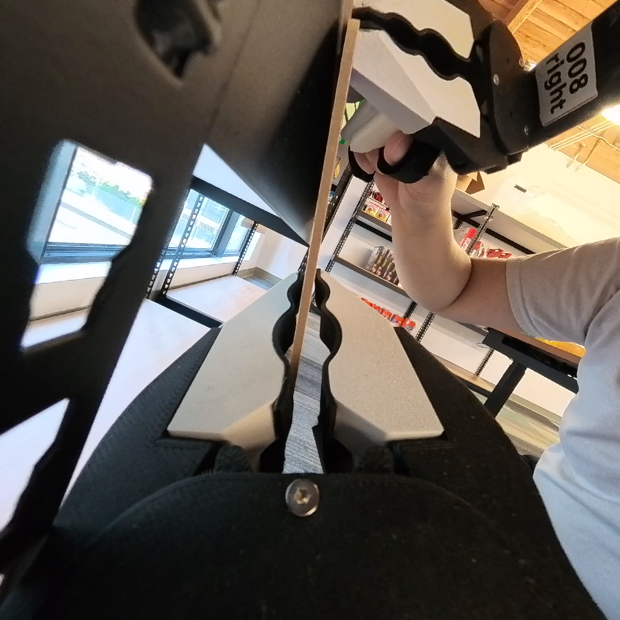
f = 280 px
Query: Depth reading at the spot at [281, 437]?
Result: approximately 8.0 cm
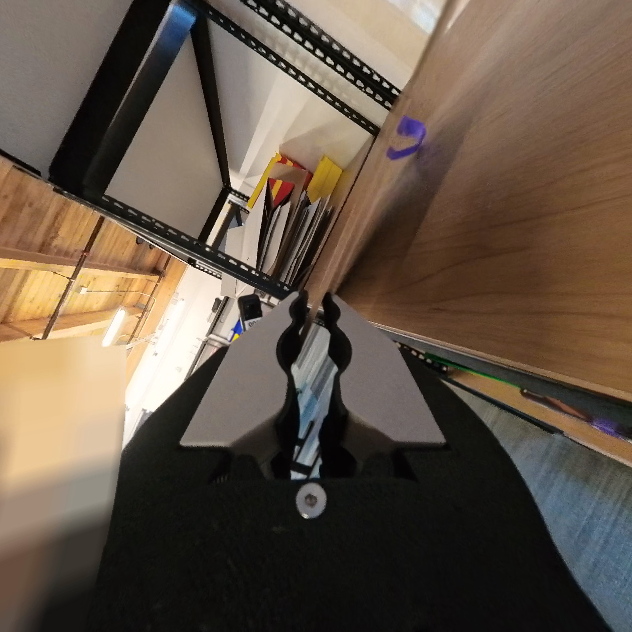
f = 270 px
Query: Depth reading at the spot at [602, 381]?
Result: approximately 9.0 cm
